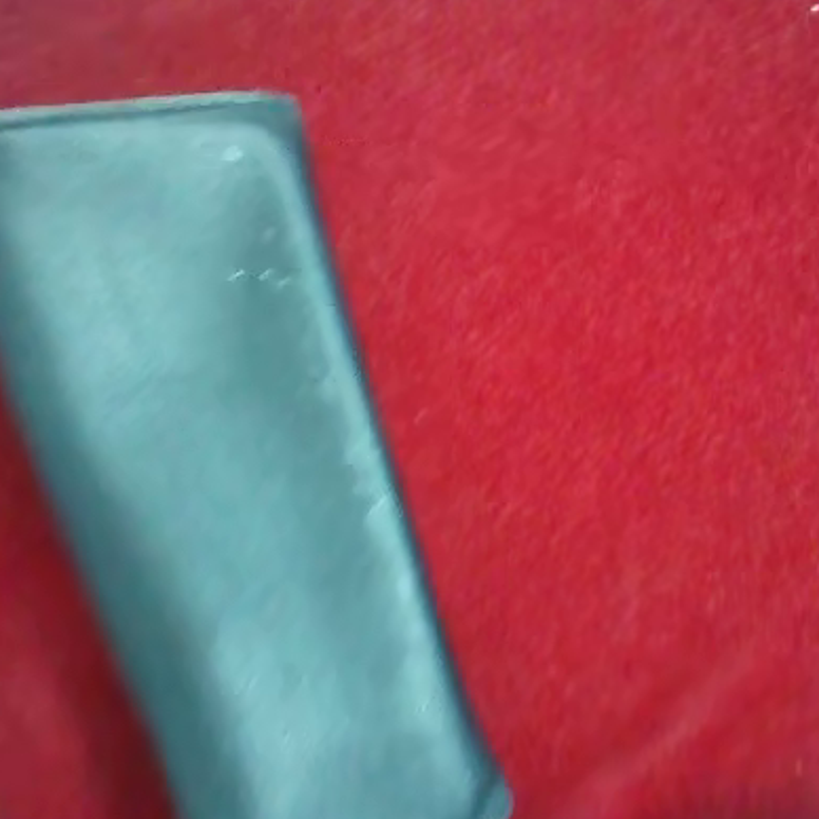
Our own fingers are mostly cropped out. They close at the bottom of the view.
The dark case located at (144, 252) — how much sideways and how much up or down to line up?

Left 6.0 centimetres, up 1.5 centimetres

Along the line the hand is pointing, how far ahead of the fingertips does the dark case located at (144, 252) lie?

About 14.9 centimetres

